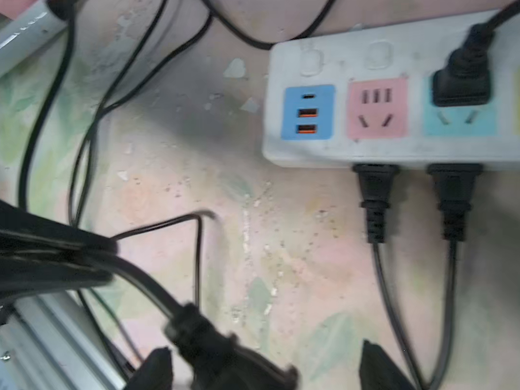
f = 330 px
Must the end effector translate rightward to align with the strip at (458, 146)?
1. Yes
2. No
1. Yes

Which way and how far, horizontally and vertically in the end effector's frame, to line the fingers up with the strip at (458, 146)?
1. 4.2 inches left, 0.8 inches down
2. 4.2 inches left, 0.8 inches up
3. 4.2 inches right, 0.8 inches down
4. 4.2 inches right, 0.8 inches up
4. 4.2 inches right, 0.8 inches up

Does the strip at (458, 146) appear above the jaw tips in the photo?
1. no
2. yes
2. yes

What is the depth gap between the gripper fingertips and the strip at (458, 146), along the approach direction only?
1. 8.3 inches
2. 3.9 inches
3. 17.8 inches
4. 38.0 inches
2. 3.9 inches

